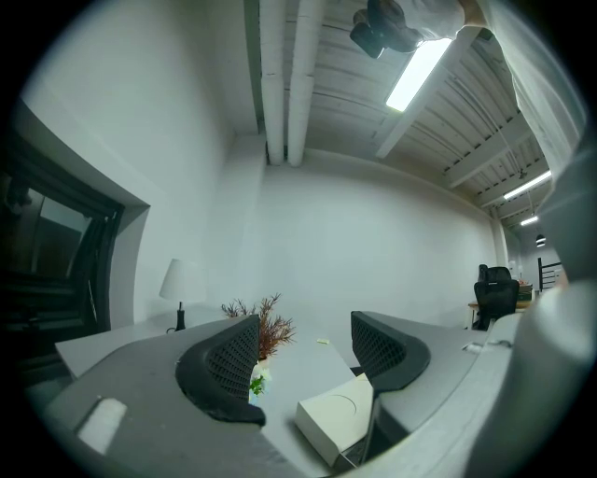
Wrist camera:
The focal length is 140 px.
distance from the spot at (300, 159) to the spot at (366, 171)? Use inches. 33 in
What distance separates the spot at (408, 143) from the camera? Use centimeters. 146 cm
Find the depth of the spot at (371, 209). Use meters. 1.48 m
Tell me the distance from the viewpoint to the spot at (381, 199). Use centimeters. 152 cm
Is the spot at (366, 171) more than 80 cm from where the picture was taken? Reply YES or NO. YES
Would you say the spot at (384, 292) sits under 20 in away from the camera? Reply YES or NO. NO
